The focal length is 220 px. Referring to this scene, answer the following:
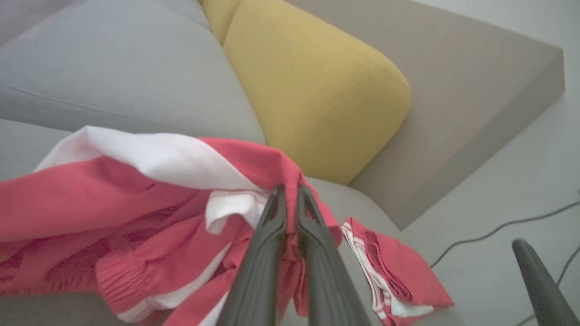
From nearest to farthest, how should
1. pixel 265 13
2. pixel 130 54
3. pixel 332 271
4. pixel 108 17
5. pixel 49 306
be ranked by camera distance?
1. pixel 332 271
2. pixel 49 306
3. pixel 130 54
4. pixel 108 17
5. pixel 265 13

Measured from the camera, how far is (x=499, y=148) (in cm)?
65.5

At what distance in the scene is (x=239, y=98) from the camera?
0.724m

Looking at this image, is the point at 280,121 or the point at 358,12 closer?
the point at 280,121

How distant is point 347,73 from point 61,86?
22.19 inches

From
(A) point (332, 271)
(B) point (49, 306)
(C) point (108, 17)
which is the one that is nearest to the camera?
(A) point (332, 271)

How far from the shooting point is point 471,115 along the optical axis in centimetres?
55.7

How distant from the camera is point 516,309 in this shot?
570 mm

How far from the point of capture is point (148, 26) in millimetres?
725

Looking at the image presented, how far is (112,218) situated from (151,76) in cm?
51.3

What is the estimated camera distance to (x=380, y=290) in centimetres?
33.4

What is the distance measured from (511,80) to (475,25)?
0.197 m

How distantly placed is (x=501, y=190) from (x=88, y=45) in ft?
3.784

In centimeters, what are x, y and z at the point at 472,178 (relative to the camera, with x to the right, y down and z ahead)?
(60.5, 1.6, 71.6)

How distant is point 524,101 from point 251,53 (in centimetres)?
92.3

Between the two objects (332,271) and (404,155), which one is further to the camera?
(404,155)

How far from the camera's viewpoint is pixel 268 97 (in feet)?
2.443

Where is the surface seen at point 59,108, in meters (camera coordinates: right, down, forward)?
(-0.390, -0.110, 0.356)

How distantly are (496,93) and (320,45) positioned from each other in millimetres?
462

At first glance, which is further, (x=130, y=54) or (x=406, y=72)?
(x=406, y=72)

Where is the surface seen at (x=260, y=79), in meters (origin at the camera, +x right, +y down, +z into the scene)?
(-0.110, -0.348, 0.821)

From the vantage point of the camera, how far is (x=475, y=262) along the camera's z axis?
670 millimetres

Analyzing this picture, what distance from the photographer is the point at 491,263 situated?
0.634 metres
